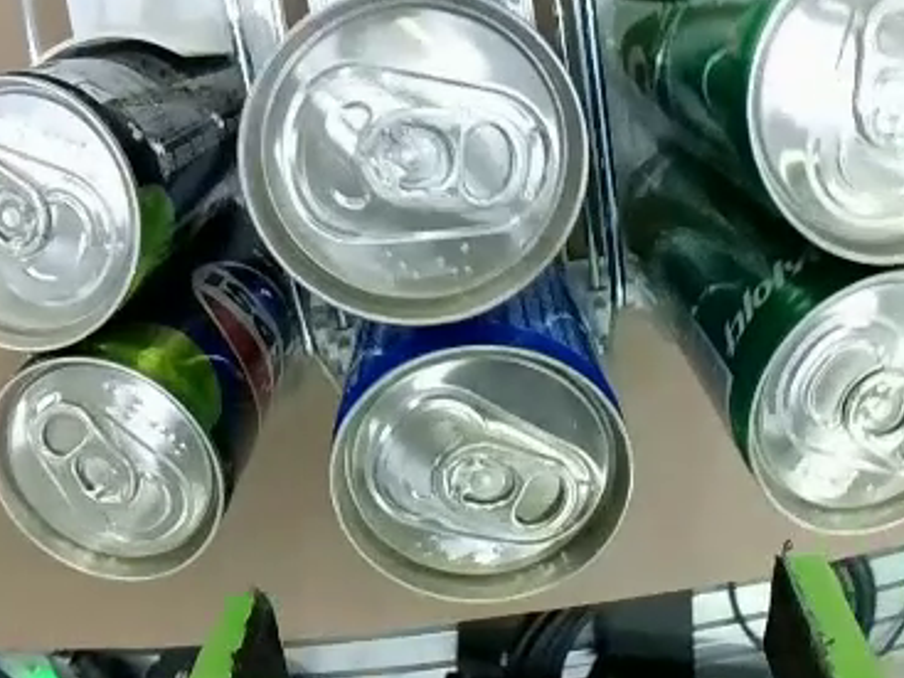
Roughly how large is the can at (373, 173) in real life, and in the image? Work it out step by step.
Real size ≈ 5.1 cm
Edges: (259, 228), (571, 81)
Size in pixels = √((571 - 259)² + (228 - 81)²) = 345 px
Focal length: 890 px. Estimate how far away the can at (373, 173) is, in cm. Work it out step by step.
Distance from the camera = focal length · real size / size in pixels = 890 · 5.1 / 345 = 13.2 cm
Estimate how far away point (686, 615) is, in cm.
50.3
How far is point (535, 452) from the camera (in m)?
0.146
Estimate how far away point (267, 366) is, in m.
0.209
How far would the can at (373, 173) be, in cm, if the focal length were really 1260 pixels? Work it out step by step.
Distance from the camera = focal length · real size / size in pixels = 1260 · 5.1 / 345 = 18.6 cm
